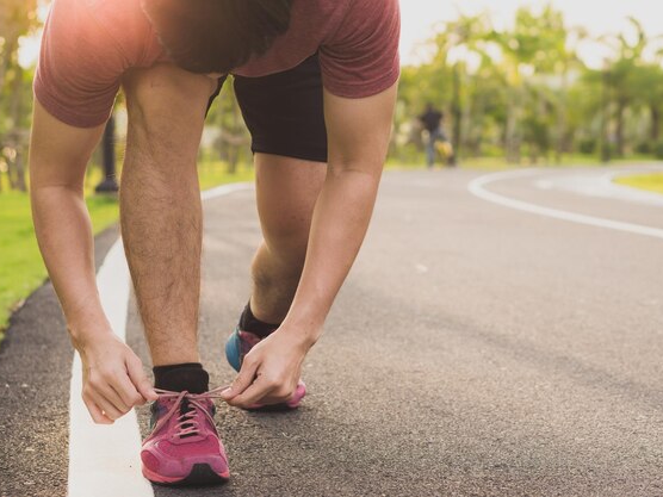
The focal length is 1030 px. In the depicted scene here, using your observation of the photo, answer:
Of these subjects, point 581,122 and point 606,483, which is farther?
point 581,122

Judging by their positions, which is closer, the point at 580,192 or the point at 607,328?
the point at 607,328

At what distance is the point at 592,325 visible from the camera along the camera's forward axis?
14.4 feet

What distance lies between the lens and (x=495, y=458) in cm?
249

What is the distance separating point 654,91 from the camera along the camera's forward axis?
66.1m

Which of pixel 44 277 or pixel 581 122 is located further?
pixel 581 122

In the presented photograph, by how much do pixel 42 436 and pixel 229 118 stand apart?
4396 cm

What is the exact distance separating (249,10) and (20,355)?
1.99 metres

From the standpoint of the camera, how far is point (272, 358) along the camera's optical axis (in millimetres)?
2190

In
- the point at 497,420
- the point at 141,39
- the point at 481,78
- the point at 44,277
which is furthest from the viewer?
the point at 481,78

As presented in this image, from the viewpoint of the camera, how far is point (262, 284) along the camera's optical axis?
10.2 ft

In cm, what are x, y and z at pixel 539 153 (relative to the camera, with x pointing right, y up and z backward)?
(1146, 526, -5671)

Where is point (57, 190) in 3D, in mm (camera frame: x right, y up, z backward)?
(-629, 134, -2350)

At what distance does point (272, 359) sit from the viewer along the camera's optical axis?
2188 millimetres

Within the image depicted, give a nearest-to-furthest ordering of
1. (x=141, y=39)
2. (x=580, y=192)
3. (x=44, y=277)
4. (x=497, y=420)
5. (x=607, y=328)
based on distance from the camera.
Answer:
(x=141, y=39) < (x=497, y=420) < (x=607, y=328) < (x=44, y=277) < (x=580, y=192)

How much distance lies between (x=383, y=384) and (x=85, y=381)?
1243mm

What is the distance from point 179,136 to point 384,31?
1.74ft

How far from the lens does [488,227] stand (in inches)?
358

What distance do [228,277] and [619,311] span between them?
2131 mm

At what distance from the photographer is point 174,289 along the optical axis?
2.42 m

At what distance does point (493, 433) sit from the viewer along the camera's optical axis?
2.71 m

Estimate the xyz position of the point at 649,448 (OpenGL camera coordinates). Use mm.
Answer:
(803, -507, -2606)

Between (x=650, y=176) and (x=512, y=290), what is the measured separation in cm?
2131
